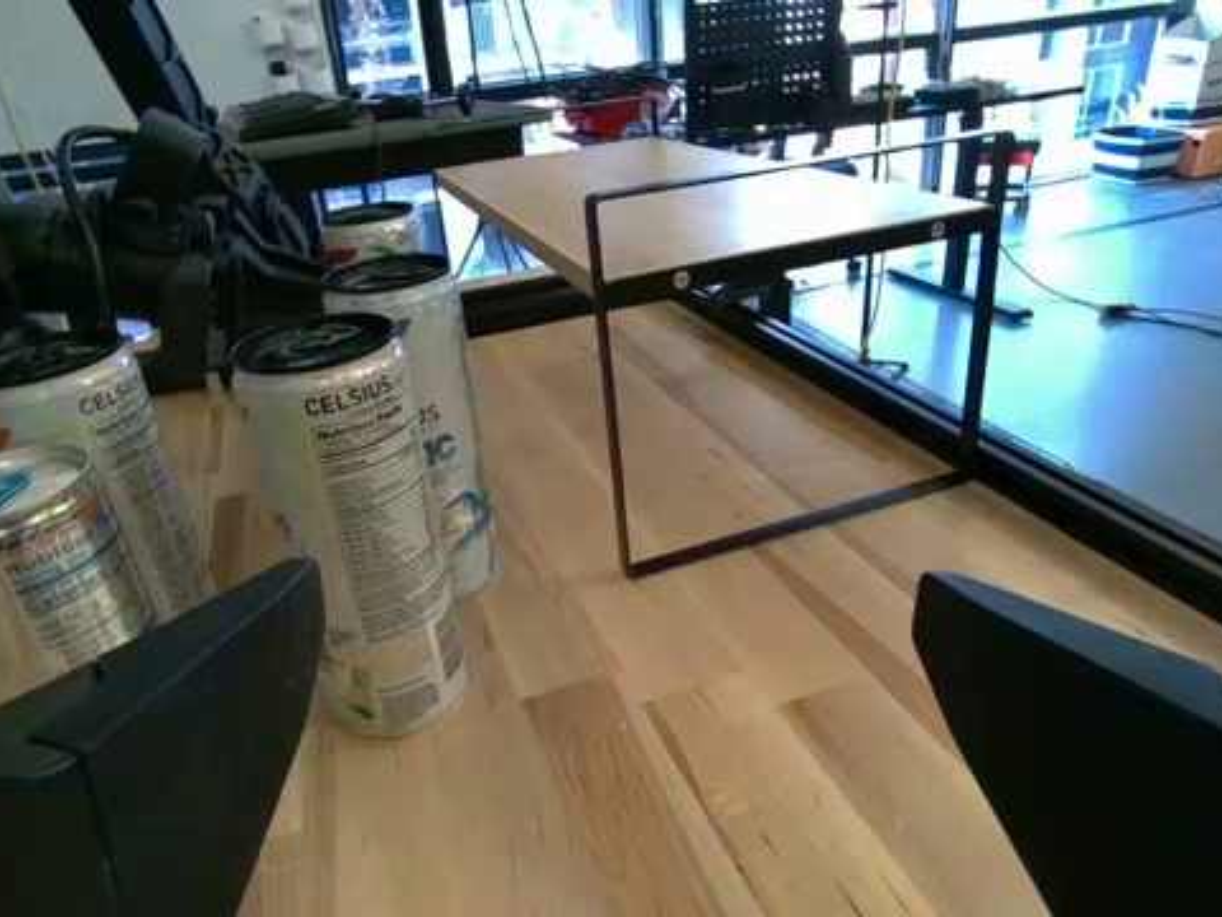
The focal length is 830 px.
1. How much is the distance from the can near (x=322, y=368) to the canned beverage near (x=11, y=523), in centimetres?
9.8
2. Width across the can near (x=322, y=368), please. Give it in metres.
0.054
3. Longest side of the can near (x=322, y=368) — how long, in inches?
6.3
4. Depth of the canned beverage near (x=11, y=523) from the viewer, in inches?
9.2
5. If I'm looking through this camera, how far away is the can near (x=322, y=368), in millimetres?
253
